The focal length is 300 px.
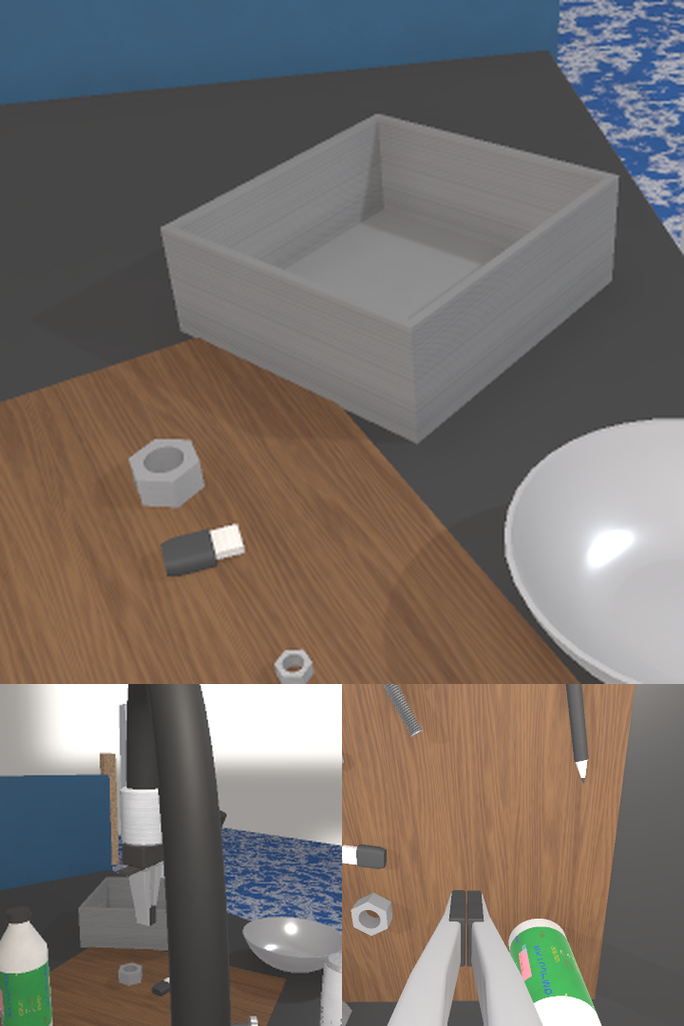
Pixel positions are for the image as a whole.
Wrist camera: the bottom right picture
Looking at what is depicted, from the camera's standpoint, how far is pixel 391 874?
1.034ft

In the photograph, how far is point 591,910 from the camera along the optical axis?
35.6 centimetres

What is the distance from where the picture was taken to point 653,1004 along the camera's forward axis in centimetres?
42.3

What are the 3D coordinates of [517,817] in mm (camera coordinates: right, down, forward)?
(3, -37, 305)

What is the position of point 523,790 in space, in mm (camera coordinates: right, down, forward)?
(9, -61, 295)

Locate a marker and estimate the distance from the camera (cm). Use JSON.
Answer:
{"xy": [578, 727], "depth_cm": 26.7}

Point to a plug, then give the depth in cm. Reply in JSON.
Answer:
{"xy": [365, 856], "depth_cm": 29.1}

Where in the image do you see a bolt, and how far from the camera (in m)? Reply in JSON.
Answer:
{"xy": [403, 707], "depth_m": 0.238}

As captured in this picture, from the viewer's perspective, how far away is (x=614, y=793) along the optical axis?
306mm

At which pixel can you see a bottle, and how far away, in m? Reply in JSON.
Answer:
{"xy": [551, 974], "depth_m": 0.277}

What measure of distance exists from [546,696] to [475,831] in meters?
0.135

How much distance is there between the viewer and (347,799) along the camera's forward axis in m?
0.279

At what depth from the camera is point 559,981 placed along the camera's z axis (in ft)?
0.886

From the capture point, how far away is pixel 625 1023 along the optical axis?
17.06 inches

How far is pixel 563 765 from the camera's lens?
290 millimetres
